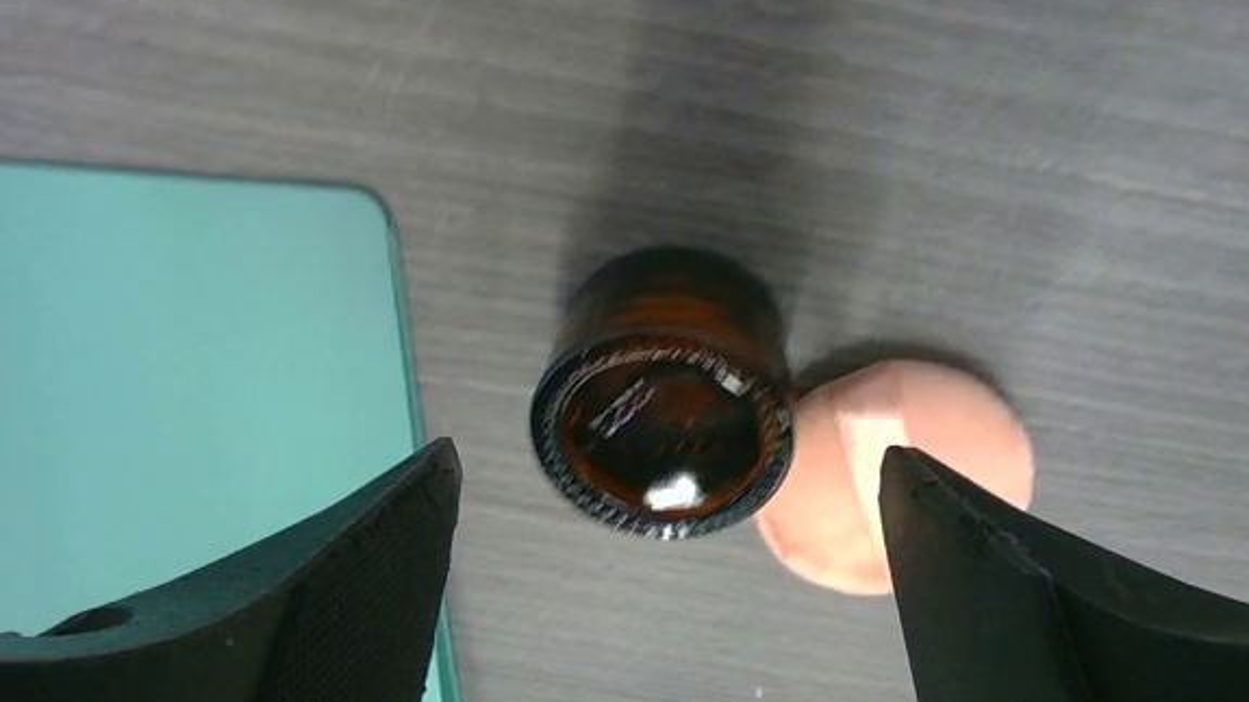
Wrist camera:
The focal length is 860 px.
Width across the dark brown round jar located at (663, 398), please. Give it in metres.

0.042

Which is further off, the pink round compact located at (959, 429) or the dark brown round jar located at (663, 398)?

pink round compact

